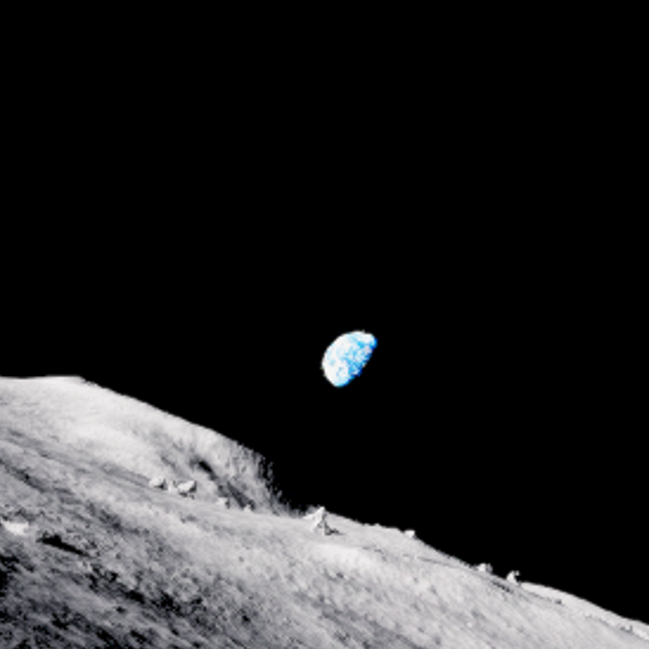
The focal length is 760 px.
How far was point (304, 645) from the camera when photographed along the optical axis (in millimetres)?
35241

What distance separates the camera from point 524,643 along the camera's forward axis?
201 ft

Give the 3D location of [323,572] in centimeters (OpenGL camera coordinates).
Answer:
(-4, -2403, -6910)

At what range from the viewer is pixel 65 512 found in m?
51.8

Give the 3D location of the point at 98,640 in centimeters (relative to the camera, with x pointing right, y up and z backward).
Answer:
(-369, -529, -1208)

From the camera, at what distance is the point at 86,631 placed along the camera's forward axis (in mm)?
12819

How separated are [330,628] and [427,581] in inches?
1196

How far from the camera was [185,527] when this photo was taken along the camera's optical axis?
72.6 metres

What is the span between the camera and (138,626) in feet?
58.3

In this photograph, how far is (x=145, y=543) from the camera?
172 feet

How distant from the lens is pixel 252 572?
58.8 metres

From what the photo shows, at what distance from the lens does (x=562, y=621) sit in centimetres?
7280

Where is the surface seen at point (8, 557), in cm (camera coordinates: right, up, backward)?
(-937, -722, -2273)
